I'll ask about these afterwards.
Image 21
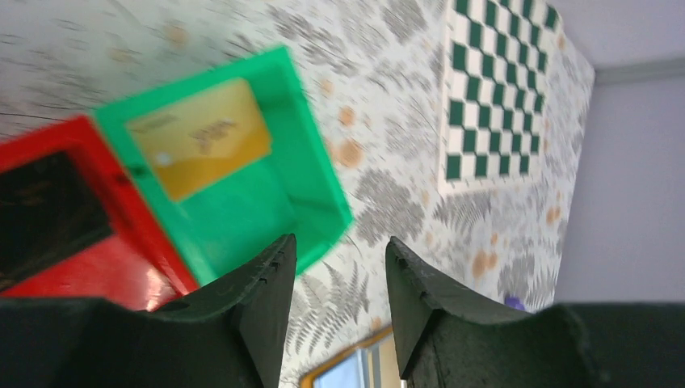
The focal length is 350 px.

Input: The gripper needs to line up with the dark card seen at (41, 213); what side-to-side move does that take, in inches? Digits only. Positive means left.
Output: +6.9
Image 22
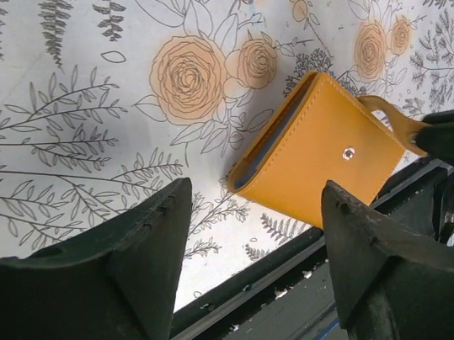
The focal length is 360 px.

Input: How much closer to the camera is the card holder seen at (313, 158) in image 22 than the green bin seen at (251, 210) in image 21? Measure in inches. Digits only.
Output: 4.4
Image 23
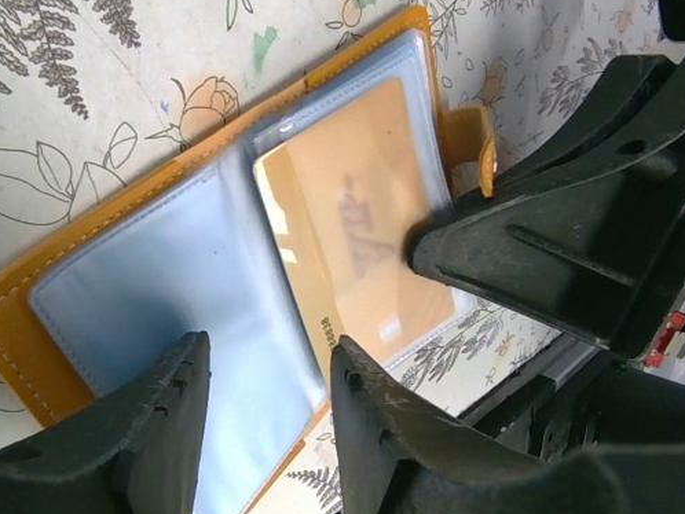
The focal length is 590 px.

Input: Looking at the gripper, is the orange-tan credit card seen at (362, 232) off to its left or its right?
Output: right
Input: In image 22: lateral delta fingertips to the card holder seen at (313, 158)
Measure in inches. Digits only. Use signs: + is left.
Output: -1.2
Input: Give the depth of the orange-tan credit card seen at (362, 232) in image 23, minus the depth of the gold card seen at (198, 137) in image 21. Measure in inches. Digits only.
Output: -2.4
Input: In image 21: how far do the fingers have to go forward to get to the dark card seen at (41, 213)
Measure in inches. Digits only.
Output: 1.6
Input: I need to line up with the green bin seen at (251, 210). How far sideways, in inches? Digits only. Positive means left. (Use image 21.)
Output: +3.1
